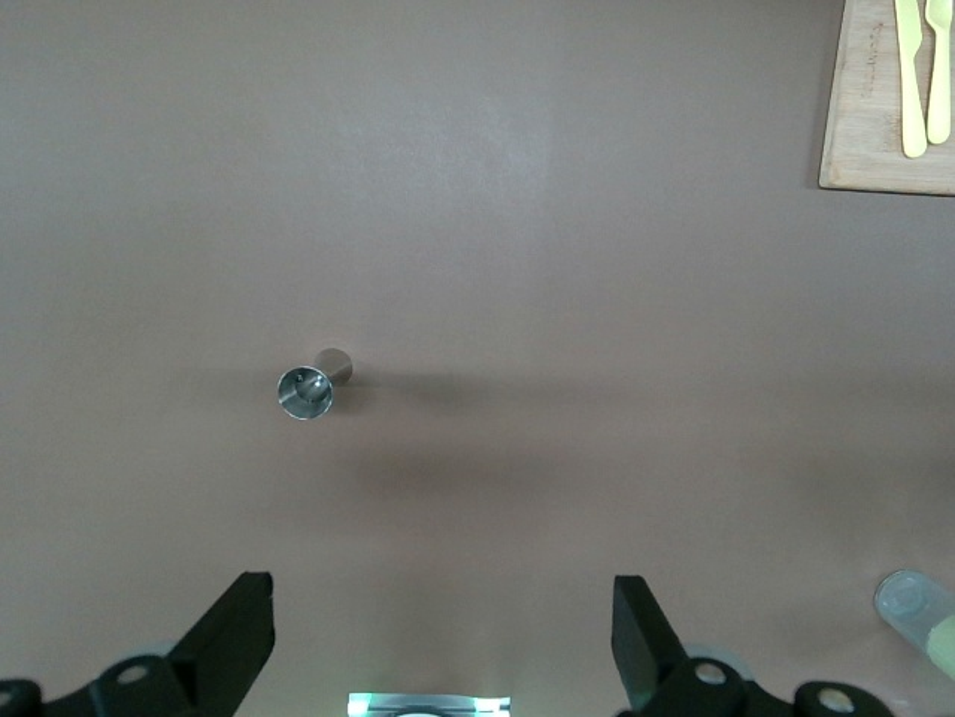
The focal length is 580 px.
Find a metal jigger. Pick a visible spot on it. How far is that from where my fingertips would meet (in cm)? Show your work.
Where the fingertips would meet: at (446, 583), depth ≈ 16.4 cm
Metal jigger: at (306, 387), depth ≈ 51.3 cm
Ahead = object depth - fingertip depth = 51.3 - 16.4 = 34.9 cm
Right of the fingertips ≈ -14.6 cm
Down from the fingertips ≈ -4.2 cm
Total distance = √(ahead² + right² + down²) = √(34.9² + (-14.6)² + (-4.2)²) = 38.1 cm
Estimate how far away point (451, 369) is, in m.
0.62
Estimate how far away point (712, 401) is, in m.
0.64
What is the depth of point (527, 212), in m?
0.59
